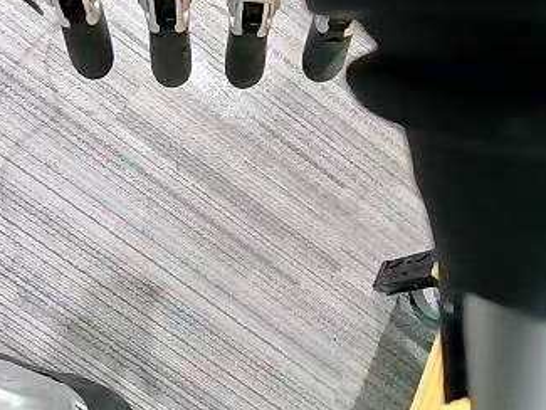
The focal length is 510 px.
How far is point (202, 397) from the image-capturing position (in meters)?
0.620

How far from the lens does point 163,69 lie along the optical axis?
0.200m

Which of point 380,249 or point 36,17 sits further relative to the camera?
point 380,249

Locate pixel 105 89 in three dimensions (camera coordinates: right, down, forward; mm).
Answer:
(-227, -155, 653)

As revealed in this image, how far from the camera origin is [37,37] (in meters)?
0.627

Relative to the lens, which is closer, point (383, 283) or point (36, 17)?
point (36, 17)

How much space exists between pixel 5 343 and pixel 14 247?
104 millimetres

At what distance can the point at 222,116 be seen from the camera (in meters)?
0.724

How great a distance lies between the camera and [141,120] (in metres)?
0.668

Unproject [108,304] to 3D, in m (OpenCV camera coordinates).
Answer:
(-0.196, 0.118, 0.595)

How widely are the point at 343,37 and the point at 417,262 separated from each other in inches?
24.40

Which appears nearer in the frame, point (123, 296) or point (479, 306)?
point (479, 306)

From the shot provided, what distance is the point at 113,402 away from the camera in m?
0.574

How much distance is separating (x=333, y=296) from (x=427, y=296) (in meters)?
0.129

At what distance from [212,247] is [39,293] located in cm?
21.7

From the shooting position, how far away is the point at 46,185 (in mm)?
593

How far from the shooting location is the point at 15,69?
606 millimetres

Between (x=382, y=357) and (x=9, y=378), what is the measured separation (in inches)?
21.18

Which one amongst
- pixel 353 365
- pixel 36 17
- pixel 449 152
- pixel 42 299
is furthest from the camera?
pixel 353 365

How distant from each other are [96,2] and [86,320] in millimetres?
508

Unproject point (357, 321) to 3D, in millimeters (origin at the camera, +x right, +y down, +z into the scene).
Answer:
(113, 160, 739)

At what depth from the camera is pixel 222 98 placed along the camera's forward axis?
2.403 ft

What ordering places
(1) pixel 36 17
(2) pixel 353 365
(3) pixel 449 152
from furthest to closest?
(2) pixel 353 365 → (1) pixel 36 17 → (3) pixel 449 152
